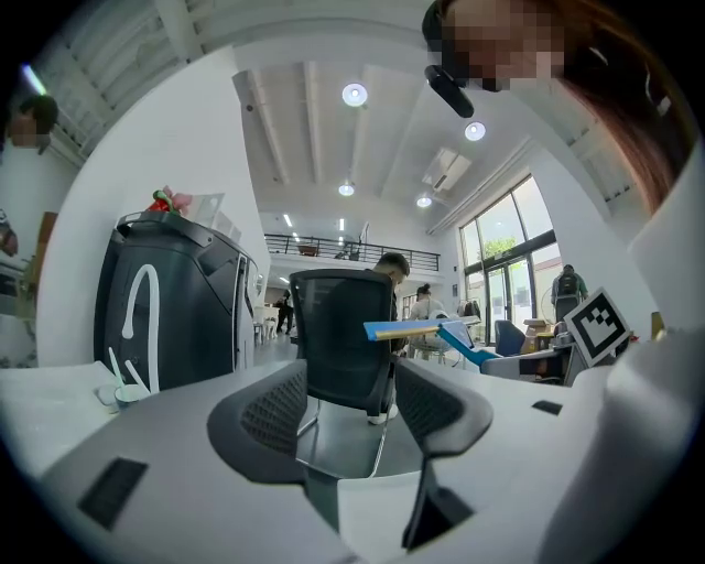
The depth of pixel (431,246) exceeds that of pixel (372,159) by 177cm.
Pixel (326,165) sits 533cm from the camera.
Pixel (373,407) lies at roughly 59cm from the camera.
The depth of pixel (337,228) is 654cm.
